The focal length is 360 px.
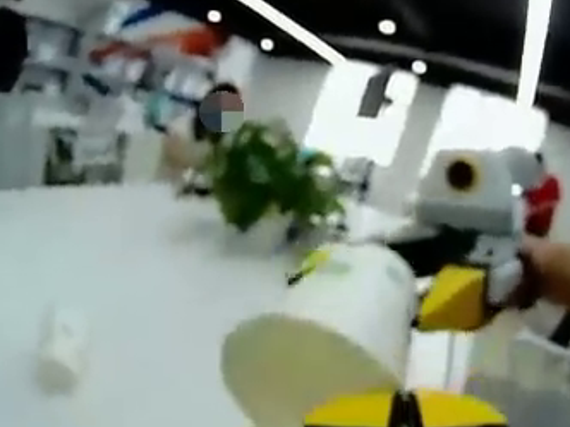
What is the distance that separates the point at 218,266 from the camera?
78.8 centimetres

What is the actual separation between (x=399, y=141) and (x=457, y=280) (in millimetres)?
5864

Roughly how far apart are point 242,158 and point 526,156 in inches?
25.74

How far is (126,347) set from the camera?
1.467ft

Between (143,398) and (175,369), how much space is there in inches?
2.92

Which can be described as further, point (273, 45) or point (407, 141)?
point (273, 45)

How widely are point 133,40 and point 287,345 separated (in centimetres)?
597.6

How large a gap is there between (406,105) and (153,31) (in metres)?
4.31

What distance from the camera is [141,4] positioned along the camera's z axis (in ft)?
15.46

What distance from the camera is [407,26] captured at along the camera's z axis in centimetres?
420.7

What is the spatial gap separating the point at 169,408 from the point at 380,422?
1.187 feet

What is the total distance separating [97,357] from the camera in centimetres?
40.8

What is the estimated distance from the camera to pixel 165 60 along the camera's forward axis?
5.43 meters

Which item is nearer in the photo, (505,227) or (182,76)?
(505,227)

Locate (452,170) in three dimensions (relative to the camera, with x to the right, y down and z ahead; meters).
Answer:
(0.118, -0.032, 0.241)

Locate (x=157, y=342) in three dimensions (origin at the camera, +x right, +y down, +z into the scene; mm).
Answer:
(-192, 173, 477)

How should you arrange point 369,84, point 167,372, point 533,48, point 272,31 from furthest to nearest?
point 272,31, point 533,48, point 369,84, point 167,372

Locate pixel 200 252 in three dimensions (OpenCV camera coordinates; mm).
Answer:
(-201, 87, 835)

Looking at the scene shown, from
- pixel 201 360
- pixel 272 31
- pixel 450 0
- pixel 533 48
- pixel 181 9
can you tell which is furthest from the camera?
pixel 272 31

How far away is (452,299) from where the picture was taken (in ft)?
0.50

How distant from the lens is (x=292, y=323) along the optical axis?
110 millimetres

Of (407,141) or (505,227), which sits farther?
(407,141)

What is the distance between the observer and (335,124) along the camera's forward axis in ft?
20.31
